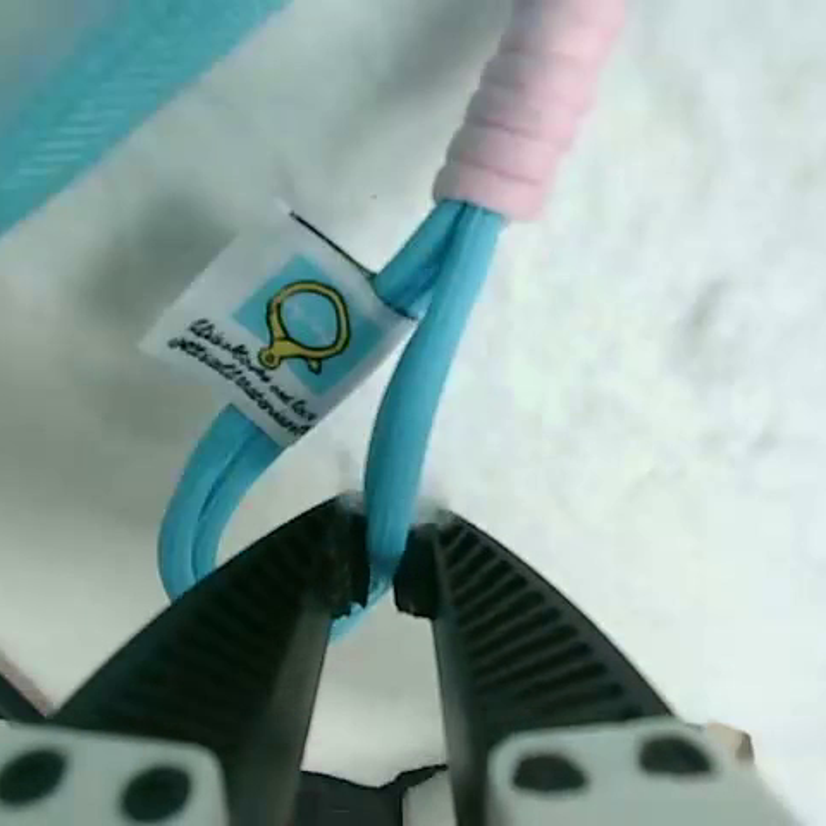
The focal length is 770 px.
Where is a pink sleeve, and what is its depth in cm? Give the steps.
Pixel: (534, 104)
Endpoints: (482, 78), (582, 123)
Size in the image = sqrt((582 - 482)**2 + (123 - 78)**2) = 110 px
Real size ~ 1.5 cm
Distance = focal length * real size / size in the image = 770 * 1.5 / 110 = 10.5 cm
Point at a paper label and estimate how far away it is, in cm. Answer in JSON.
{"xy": [286, 329], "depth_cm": 11.8}
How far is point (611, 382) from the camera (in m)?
0.165
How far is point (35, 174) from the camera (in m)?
0.109
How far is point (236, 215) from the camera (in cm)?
13.5
